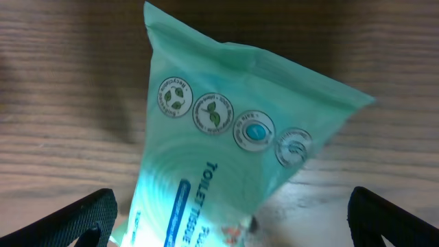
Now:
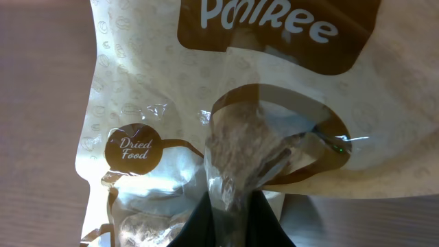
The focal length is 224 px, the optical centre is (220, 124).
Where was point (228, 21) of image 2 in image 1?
out of view
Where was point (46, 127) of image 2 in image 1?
out of view
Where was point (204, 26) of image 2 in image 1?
out of view
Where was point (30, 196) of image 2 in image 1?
out of view
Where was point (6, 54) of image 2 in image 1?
out of view
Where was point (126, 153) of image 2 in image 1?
out of view
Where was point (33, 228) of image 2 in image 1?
out of view
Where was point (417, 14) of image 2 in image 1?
out of view
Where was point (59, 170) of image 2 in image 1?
out of view
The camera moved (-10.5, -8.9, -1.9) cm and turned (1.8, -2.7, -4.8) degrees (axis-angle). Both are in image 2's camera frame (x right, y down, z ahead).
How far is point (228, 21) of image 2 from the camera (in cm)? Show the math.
Same point in image 1: out of view, so can't triangulate
Depth by eye ~ 9.4 cm
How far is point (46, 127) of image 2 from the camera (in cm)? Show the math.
Same point in image 1: out of view, so can't triangulate
Depth by eye ~ 12.8 cm
